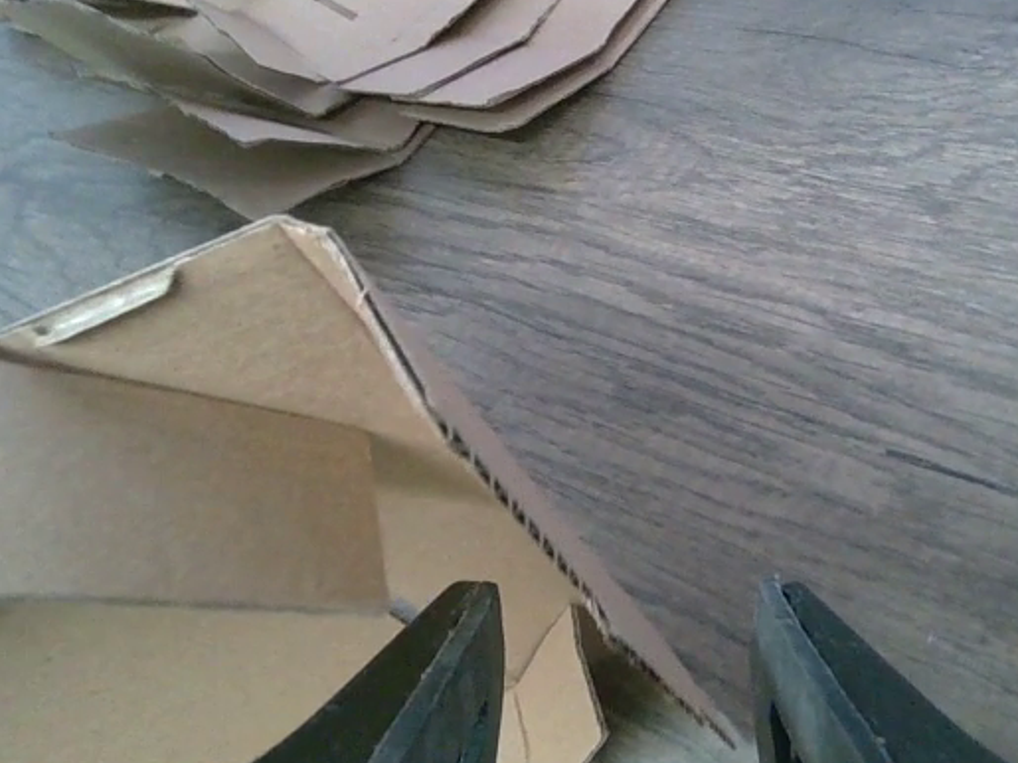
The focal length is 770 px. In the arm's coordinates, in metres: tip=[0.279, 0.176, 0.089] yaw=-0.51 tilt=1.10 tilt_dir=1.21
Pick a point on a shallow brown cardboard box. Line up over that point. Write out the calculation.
Shallow brown cardboard box: pixel (236, 467)
Spot straight below the gripper: (734, 740)
Offset right in the image: about -0.040 m
Offset up in the image: about 0.014 m
Image right, in the arm's axes = (cos(yaw), sin(yaw)) = (cos(-0.51), sin(-0.51)) = (0.873, -0.488)
Image up, in the arm's axes = (-sin(yaw), cos(yaw)) = (0.488, 0.873)
Move = offset right * image right + offset up * image up = -0.040 * (0.873, -0.488) + 0.014 * (0.488, 0.873) = (-0.028, 0.032) m
Goal = tip + move = (0.279, 0.176) + (-0.028, 0.032) = (0.251, 0.208) m
Distance to move = sqrt((-0.028)^2 + 0.032^2) = 0.043 m
Already lined up (within 0.02 m)? 0.043 >= 0.02, so no
